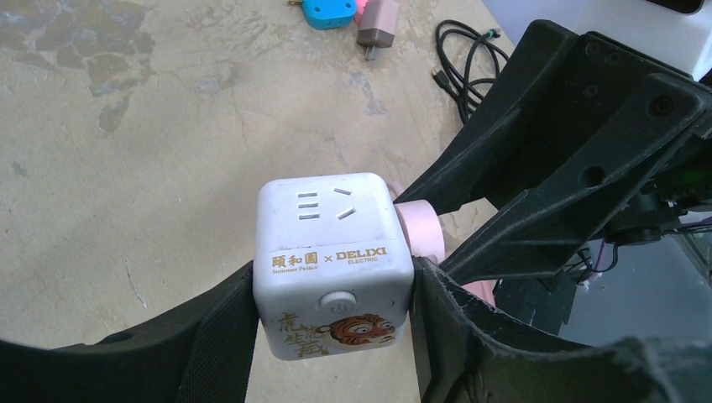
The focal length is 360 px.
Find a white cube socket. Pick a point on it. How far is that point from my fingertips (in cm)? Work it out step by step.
Where the fingertips would meet: at (342, 264), depth ≈ 14.8 cm
White cube socket: at (332, 277), depth ≈ 11.7 cm
Forward = object depth − fingertip depth = 11.7 − 14.8 = -3.1 cm
Right of the fingertips ≈ -0.1 cm
Down from the fingertips ≈ -0.1 cm
Straight-line distance = √(forward² + right² + down²) = √((-3.1)² + (-0.1)² + (-0.1)²) = 3.1 cm
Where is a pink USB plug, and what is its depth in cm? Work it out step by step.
Pixel: (379, 21)
Edge pixels: (360, 25), (394, 33)
Size in the image = √((394 − 360)² + (33 − 25)²) = 35 px
Actual size ≈ 3.9 cm
Distance from the camera = focal length × actual size ÷ size in the image = 360 × 3.9 ÷ 35 = 40.1 cm
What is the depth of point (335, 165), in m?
0.35
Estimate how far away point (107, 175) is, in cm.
24.6
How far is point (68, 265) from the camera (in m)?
0.22
